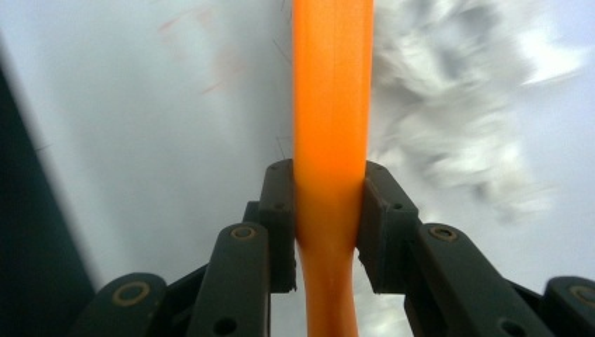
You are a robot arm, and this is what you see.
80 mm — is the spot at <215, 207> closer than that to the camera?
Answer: no
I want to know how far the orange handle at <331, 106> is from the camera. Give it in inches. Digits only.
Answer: 3.3
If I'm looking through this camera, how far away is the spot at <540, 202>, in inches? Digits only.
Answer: 6.5
